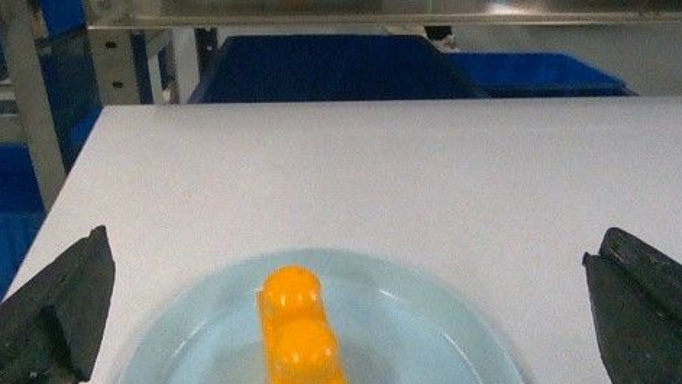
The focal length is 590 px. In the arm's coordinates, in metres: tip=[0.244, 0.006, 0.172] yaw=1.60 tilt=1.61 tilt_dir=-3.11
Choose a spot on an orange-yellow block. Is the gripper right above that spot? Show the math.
Orange-yellow block: pixel (303, 380)
Going straight down, the gripper lands: below the image
Gap right in the image ~ -0.008 m
Gap up in the image ~ 0.079 m
Image right, in the arm's axes = (cos(yaw), sin(yaw)) = (cos(1.60), sin(1.60)) = (-0.029, 1.000)
Image up, in the arm's axes = (-sin(yaw), cos(yaw)) = (-1.000, -0.029)
Move = gap right * image right + gap up * image up = -0.008 * (-0.029, 1.000) + 0.079 * (-1.000, -0.029) = (-0.079, -0.010) m
Goal = tip + move = (0.244, 0.006) + (-0.079, -0.010) = (0.165, -0.004) m
Distance to move = sqrt((-0.079)**2 + (-0.010)**2) = 0.080 m
Lined up (within 0.02 m)? 0.080 >= 0.02, so no
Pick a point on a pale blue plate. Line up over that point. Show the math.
Pale blue plate: pixel (445, 377)
Going straight down, the gripper lands: below the image
Gap right in the image ~ 0.060 m
Gap up in the image ~ 0.113 m
Image right, in the arm's axes = (cos(yaw), sin(yaw)) = (cos(1.60), sin(1.60)) = (-0.029, 1.000)
Image up, in the arm's axes = (-sin(yaw), cos(yaw)) = (-1.000, -0.029)
Move = gap right * image right + gap up * image up = 0.060 * (-0.029, 1.000) + 0.113 * (-1.000, -0.029) = (-0.115, 0.057) m
Goal = tip + move = (0.244, 0.006) + (-0.115, 0.057) = (0.129, 0.063) m
Distance to move = sqrt((-0.115)**2 + 0.057**2) = 0.128 m
Lined up before the move (within 0.02 m)? 0.128 >= 0.02, so no
